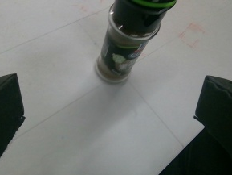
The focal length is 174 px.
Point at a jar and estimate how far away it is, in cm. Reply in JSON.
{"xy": [127, 44], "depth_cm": 13.9}
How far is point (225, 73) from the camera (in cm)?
23.2
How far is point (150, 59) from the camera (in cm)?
21.9
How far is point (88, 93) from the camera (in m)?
0.187
